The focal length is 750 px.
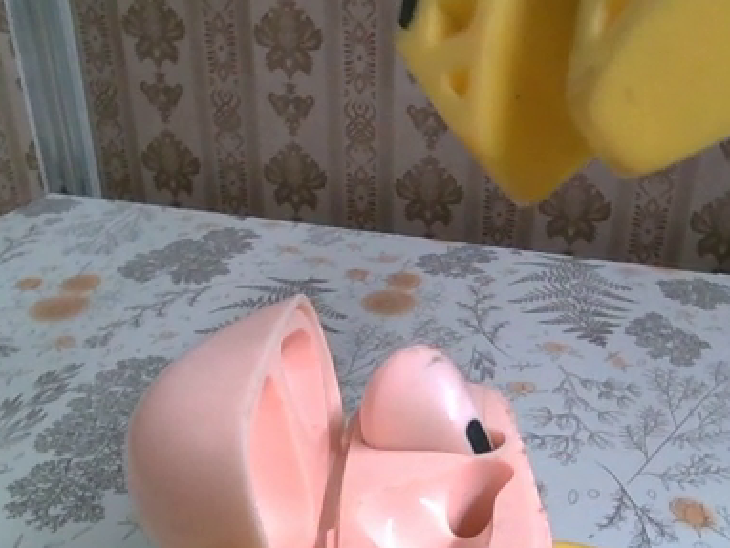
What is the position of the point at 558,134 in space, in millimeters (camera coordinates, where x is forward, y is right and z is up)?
(114, 30, 22)

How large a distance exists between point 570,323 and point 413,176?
0.846 feet

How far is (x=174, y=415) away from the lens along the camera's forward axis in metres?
0.063

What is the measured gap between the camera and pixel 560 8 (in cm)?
11.8

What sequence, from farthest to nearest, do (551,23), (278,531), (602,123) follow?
(551,23) → (602,123) → (278,531)

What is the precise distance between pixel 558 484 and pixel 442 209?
0.399 metres

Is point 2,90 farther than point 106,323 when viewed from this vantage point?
Yes

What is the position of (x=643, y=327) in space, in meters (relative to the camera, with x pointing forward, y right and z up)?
(0.525, 0.203, -0.039)

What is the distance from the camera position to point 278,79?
0.737 meters

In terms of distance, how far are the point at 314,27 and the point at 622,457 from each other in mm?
489

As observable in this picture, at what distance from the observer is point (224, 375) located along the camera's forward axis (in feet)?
0.221

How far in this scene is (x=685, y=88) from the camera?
0.086 metres

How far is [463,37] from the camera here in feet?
0.371

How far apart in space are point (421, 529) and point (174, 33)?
0.755 metres

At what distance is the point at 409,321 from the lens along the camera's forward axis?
1.767 feet

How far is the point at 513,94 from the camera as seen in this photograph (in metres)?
0.109

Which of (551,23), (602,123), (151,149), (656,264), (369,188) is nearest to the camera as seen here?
(602,123)

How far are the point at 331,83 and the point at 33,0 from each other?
1.001 feet

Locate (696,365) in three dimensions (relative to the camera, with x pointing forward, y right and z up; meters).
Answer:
(0.477, 0.222, -0.061)

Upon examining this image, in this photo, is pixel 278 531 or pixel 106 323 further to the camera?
pixel 106 323

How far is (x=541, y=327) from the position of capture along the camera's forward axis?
527mm

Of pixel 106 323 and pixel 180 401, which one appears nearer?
pixel 180 401
